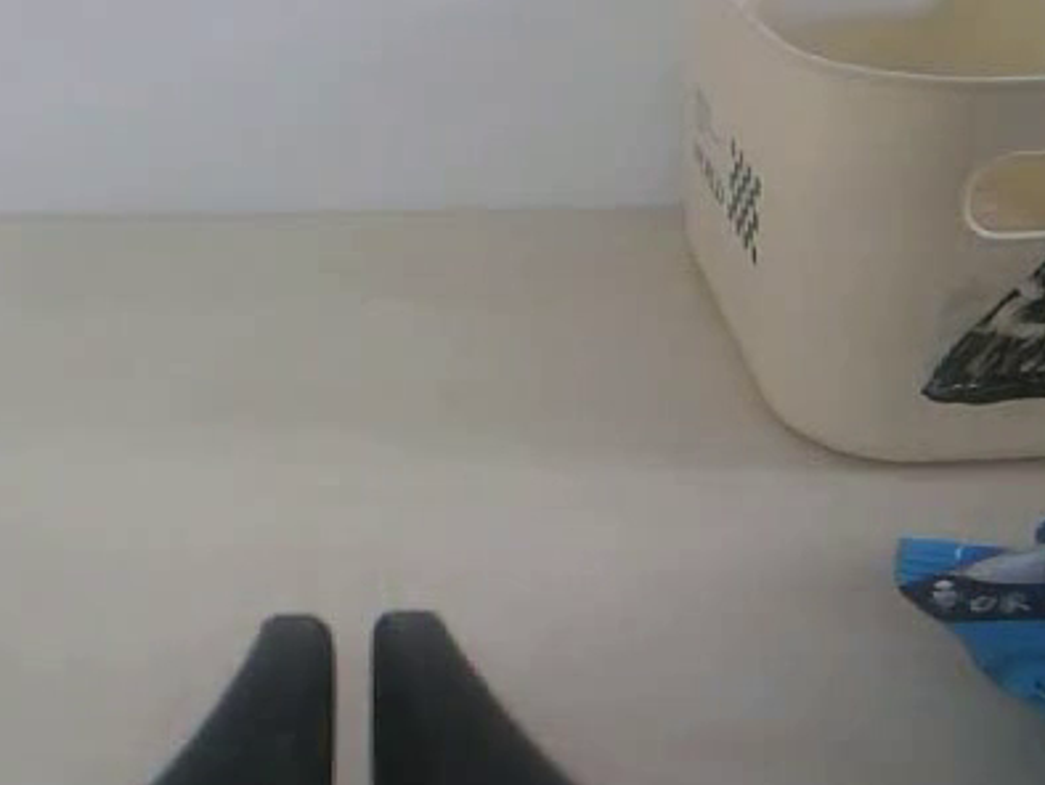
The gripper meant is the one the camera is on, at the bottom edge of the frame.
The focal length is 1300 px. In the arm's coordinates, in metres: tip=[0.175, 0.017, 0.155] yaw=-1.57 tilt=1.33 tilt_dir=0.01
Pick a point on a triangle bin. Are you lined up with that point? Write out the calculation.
Triangle bin: pixel (842, 229)
Where the gripper would land if it went straight down: below the picture
Error right in the picture ≈ 0.145 m
Error up in the picture ≈ 0.286 m
Picture right, in the arm's axes = (cos(yaw), sin(yaw)) = (cos(-1.57), sin(-1.57)) = (0.001, -1.000)
Picture up, in the arm's axes = (-sin(yaw), cos(yaw)) = (1.000, 0.001)
Move = error right · picture right + error up · picture up = 0.145 · (0.001, -1.000) + 0.286 · (1.000, 0.001) = (0.286, -0.145) m
Goal = tip + move = (0.175, 0.017) + (0.286, -0.145) = (0.461, -0.128) m
Distance to move = √(0.286² + (-0.145)²) = 0.321 m
Lined up (within 0.02 m)? 0.321 ≥ 0.02, so no
